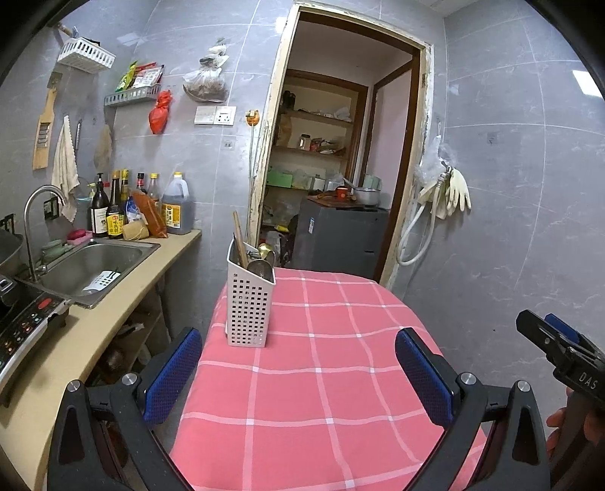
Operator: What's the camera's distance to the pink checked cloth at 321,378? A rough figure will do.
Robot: Approximately 34 cm.
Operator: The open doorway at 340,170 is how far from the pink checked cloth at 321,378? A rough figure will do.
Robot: Approximately 217 cm.
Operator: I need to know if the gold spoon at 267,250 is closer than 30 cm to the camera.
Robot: Nope.
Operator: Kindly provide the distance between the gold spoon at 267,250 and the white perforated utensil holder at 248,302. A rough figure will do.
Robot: Approximately 11 cm.
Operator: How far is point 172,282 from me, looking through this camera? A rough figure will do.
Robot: Approximately 102 cm.
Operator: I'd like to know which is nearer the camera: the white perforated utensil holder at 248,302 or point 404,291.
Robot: The white perforated utensil holder at 248,302.
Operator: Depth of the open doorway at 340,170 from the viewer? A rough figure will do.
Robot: Approximately 217 cm.
